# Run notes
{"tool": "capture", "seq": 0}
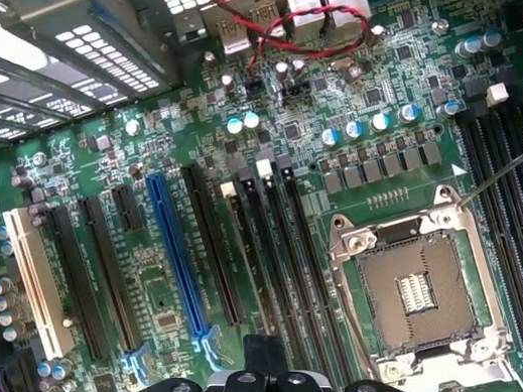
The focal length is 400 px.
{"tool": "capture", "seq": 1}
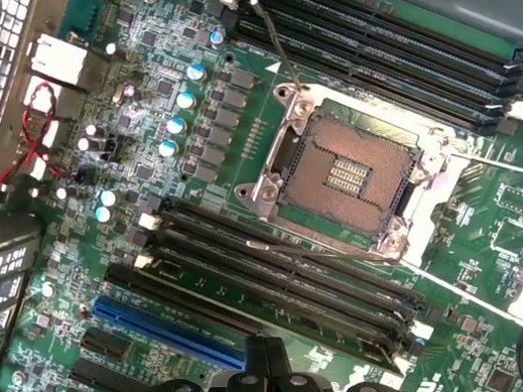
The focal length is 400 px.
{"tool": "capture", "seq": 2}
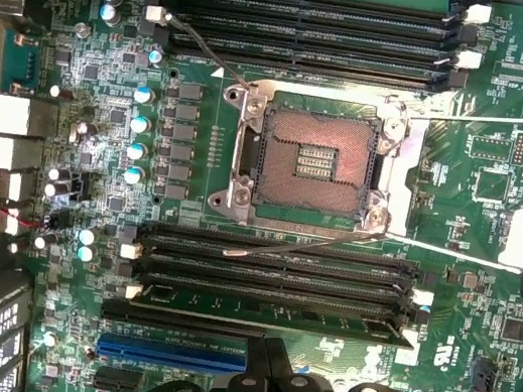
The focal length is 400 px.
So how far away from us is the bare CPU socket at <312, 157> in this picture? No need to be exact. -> 208 millimetres.
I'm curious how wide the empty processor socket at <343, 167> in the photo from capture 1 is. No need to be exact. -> 59 millimetres.
